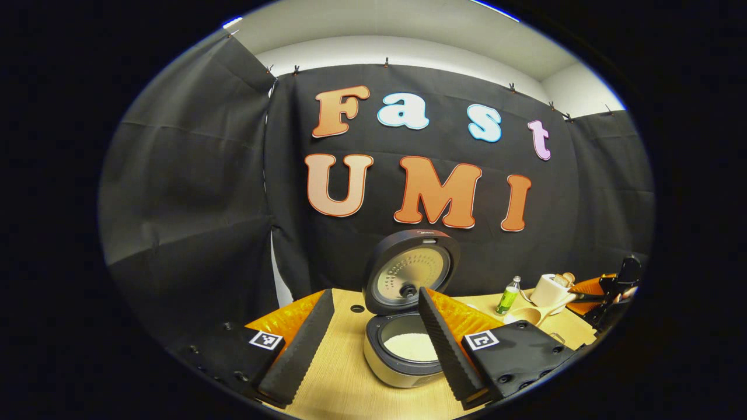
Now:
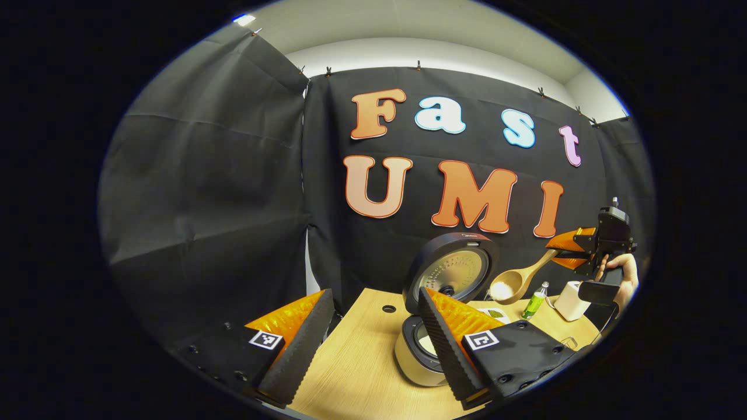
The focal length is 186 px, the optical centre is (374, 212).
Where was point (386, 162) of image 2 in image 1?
[347, 160]
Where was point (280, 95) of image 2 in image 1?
[245, 95]
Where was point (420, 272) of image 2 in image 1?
[375, 271]
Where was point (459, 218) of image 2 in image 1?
[422, 214]
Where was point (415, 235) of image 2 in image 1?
[378, 233]
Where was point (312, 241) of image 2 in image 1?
[277, 242]
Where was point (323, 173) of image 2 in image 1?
[285, 173]
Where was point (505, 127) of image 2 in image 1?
[470, 122]
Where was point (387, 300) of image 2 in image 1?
[355, 299]
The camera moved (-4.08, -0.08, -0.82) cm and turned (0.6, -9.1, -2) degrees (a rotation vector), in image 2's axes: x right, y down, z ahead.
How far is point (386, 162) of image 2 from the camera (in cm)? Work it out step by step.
In image 1: (347, 160)
Lens distortion: too large to triangulate
Depth ~ 81.7 cm
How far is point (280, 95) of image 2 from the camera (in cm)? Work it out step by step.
In image 1: (245, 95)
Lens distortion: too large to triangulate
Depth ~ 66.2 cm
